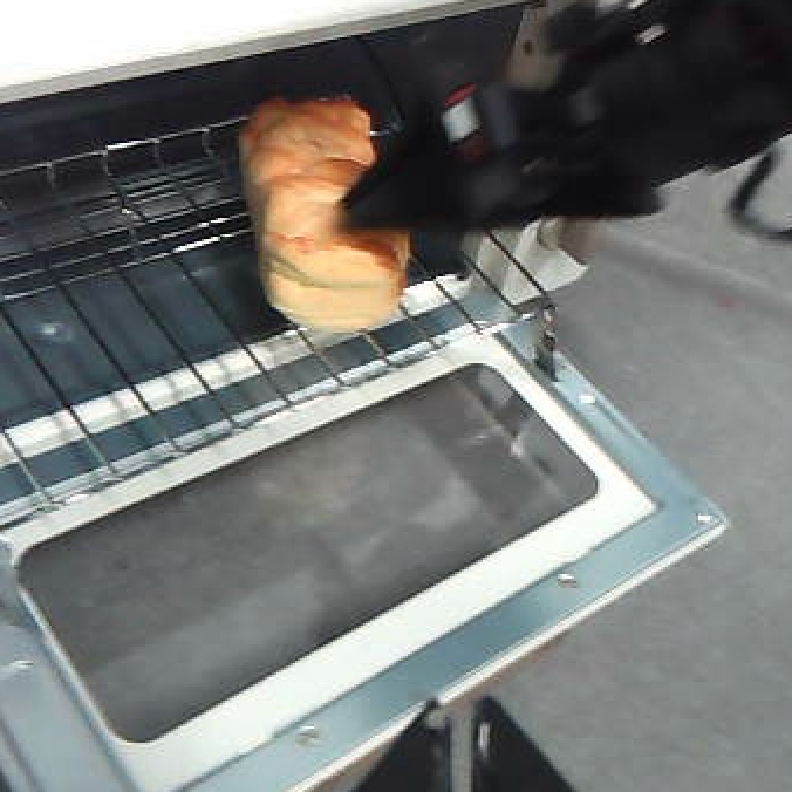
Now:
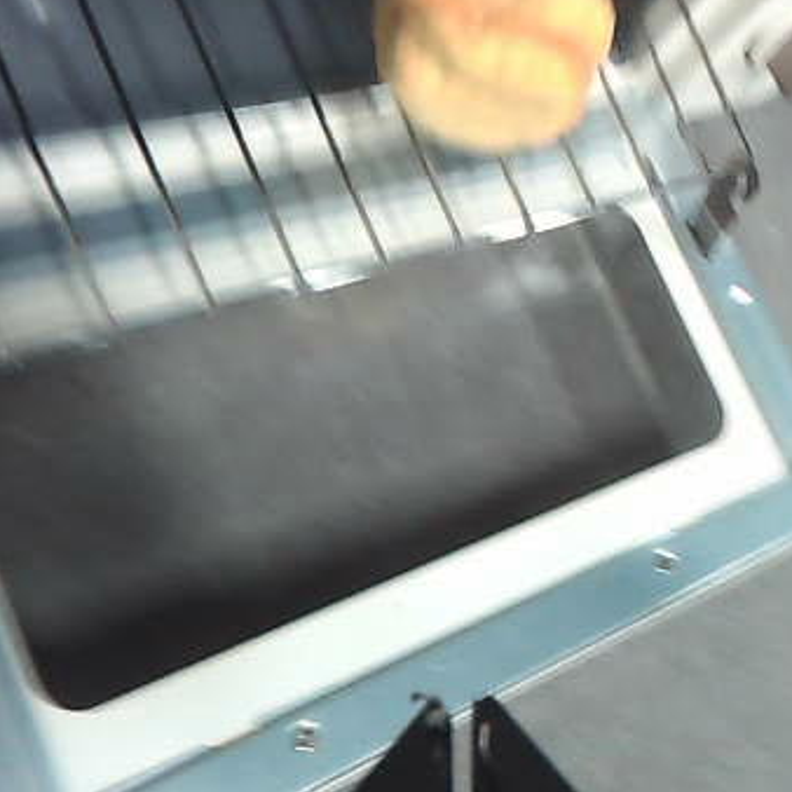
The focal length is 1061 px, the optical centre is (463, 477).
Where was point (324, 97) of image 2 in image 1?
[252, 344]
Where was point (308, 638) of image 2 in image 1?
[302, 673]
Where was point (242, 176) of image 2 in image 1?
[199, 392]
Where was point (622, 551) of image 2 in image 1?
[534, 581]
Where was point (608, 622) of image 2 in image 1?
[536, 629]
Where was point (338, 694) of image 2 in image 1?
[332, 706]
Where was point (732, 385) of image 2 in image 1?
[597, 457]
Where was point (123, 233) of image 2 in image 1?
[126, 438]
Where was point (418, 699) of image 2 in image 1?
[394, 701]
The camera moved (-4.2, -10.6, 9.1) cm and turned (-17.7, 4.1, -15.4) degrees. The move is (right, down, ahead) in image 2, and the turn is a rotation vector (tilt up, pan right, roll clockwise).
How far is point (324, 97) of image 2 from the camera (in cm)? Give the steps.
Same point in image 1: (252, 344)
Lens distortion: small
Corrected for the turn = (252, 344) rotated by (17.7, -4.1, 15.4) degrees = (242, -87)
Parallax in y = -87 - 97 = -184 px
Pixels from centre = -87 - 477 = -564 px
Depth = (focal length · move down - pixels from centre · move ahead) / parallax = (1061 · (-10.6) - (-564) · 9.1) / (-184) = (-11246.6 - (-5132.4)) / (-184) = -6114.2 / (-184) = 33.2 cm
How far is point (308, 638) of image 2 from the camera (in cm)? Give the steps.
Same point in image 1: (302, 673)
Lens distortion: small
Corrected for the turn = (302, 673) rotated by (17.7, -4.1, 15.4) degrees = (221, 286)
Parallax in y = 286 - 638 = -352 px
Pixels from centre = 286 - 477 = -191 px
Depth = (focal length · move down - pixels from centre · move ahead) / parallax = (1061 · (-10.6) - (-191) · 9.1) / (-352) = (-11246.6 - (-1738.1)) / (-352) = -9508.5 / (-352) = 27.0 cm
